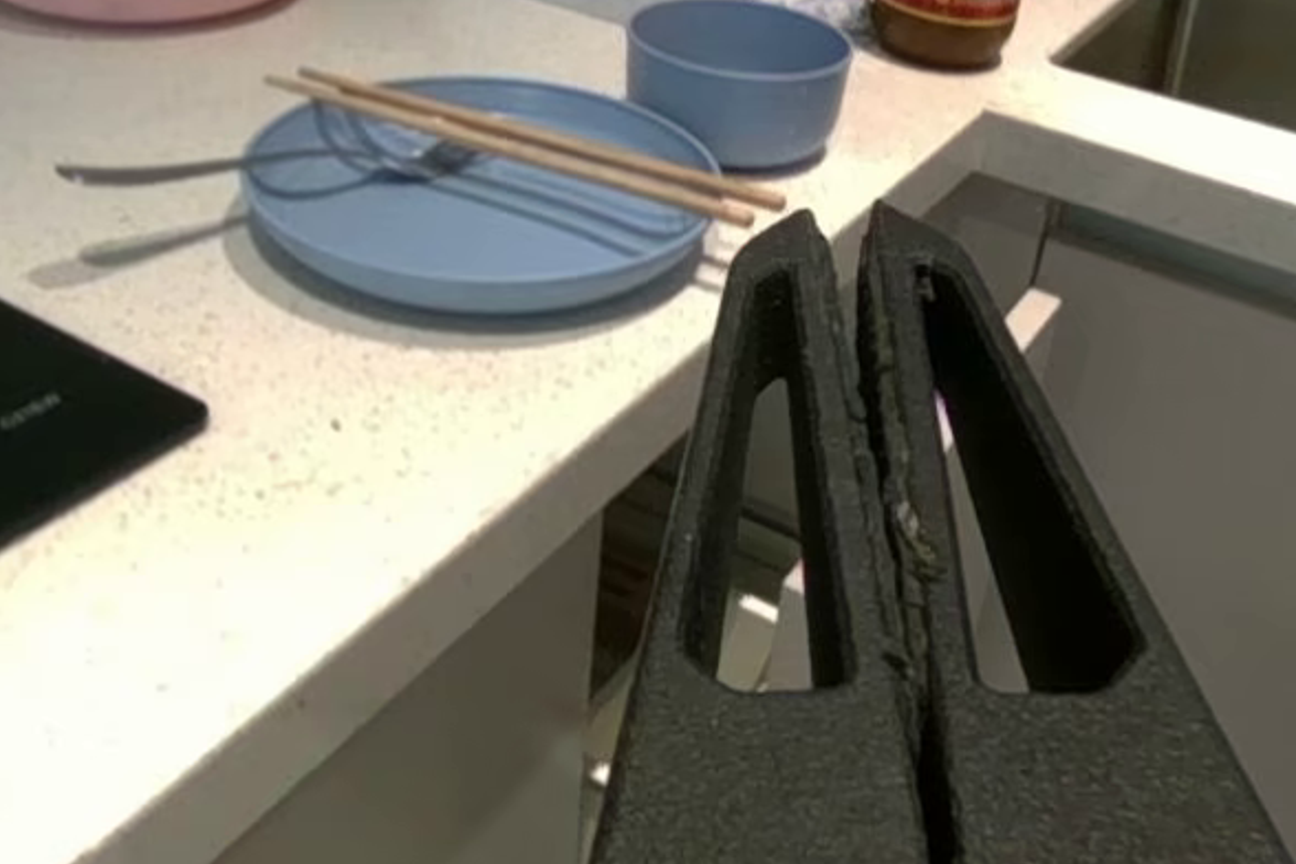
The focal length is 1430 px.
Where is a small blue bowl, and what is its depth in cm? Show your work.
Position in the image: (739, 78)
Endpoints: (626, 60), (841, 108)
Span in pixels = √((841 − 626)² + (108 − 60)²) = 220 px
Actual span ≈ 10.9 cm
Distance from the camera = focal length × actual span ÷ span in pixels = 1430 × 10.9 ÷ 220 = 70.8 cm
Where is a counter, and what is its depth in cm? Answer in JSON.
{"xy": [366, 470], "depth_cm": 46.9}
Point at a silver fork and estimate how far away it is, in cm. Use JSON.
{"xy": [234, 164], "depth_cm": 58.0}
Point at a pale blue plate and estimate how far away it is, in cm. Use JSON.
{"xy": [474, 214], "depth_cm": 62.3}
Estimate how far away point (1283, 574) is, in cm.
85.9
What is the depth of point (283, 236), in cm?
54.7
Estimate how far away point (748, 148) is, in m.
0.699
